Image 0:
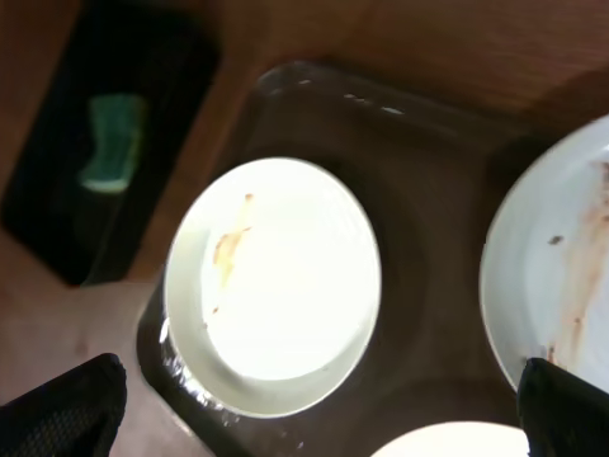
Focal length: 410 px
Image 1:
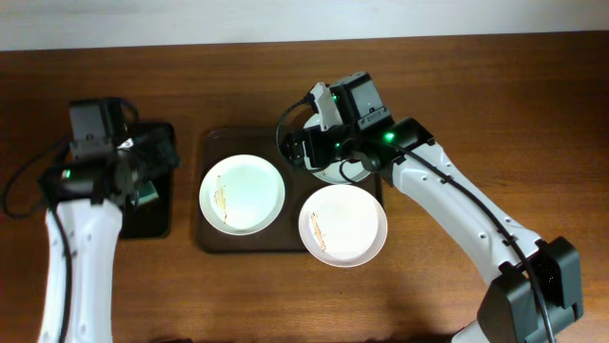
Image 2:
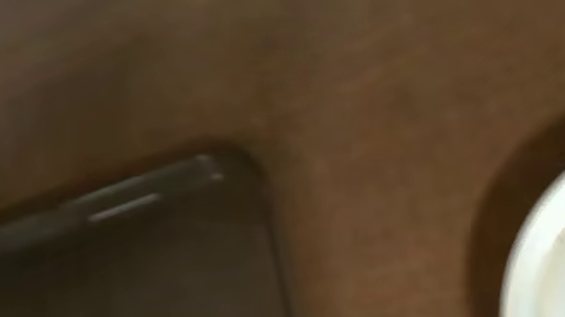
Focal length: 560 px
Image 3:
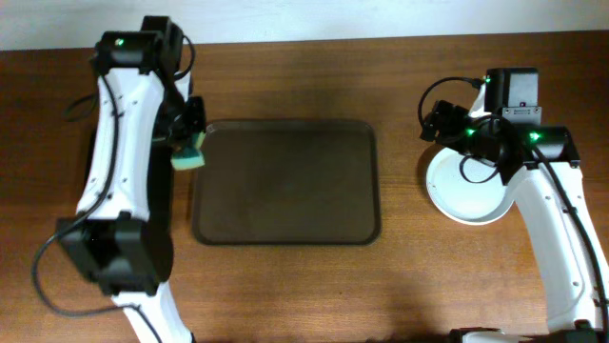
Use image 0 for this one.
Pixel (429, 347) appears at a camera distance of 25.6 cm.
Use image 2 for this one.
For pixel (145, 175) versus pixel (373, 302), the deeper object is pixel (145, 175).
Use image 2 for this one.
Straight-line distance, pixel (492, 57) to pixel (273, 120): 13.2 cm.
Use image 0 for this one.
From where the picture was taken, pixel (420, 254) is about 26.8 cm away.
